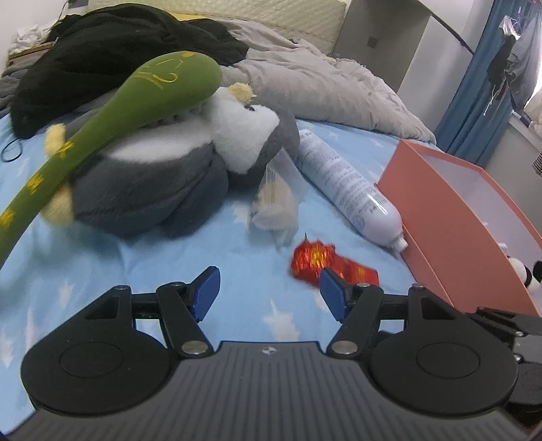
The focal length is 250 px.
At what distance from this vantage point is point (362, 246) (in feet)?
0.993

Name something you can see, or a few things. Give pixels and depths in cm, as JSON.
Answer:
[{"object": "bed", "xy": [112, 268], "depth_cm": 18.9}, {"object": "green stick", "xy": [112, 125], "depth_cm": 17.3}]

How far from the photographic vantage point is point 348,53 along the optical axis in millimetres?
1664

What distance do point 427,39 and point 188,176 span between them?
1997 mm

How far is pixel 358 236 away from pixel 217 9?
1.675 metres

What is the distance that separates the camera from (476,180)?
42.4 centimetres

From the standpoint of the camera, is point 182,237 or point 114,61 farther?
point 114,61

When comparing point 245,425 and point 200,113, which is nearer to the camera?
point 245,425

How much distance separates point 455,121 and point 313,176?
7.492 ft

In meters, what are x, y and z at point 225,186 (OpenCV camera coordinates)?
(-0.049, -0.029, 0.273)

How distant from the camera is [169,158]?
0.682 ft

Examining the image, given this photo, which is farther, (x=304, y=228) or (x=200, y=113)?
(x=304, y=228)

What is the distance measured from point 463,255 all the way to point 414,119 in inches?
32.93

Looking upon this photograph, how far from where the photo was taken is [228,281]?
8.80 inches

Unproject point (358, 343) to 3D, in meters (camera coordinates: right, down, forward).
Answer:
(0.024, 0.036, 0.061)

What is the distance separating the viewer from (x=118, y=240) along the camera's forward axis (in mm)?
201

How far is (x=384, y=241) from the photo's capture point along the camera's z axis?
29.6 cm

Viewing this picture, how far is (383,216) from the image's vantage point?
0.293 m
